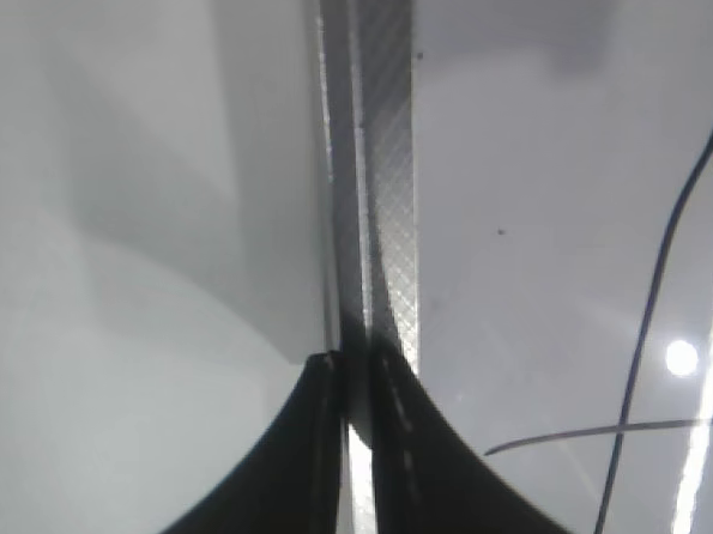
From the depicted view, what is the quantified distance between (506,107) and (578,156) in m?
0.026

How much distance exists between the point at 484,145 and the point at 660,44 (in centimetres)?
5.2

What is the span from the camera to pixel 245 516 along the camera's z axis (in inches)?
2.67

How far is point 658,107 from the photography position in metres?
0.158

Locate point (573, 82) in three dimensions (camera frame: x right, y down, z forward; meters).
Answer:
(0.056, -0.048, 0.151)

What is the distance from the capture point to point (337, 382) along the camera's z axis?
10.2 cm

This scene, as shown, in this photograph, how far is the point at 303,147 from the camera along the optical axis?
5.75 inches

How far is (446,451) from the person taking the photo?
8.3 cm

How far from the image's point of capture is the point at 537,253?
0.169 m

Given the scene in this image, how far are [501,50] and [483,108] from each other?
1.4 cm

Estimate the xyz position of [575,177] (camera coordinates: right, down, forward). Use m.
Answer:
(0.060, -0.024, 0.162)

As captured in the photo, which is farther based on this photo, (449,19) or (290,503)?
(449,19)

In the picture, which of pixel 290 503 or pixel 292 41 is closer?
pixel 290 503

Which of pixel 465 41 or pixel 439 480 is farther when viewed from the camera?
pixel 465 41

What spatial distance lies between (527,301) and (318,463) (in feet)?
0.361

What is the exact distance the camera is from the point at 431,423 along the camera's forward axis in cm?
9.0

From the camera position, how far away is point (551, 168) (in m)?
0.160

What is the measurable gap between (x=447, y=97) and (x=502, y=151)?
0.070 feet

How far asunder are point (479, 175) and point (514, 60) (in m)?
0.030

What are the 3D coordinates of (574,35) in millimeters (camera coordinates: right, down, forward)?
(55, -58, 148)

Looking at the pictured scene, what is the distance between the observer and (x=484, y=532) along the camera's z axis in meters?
0.065
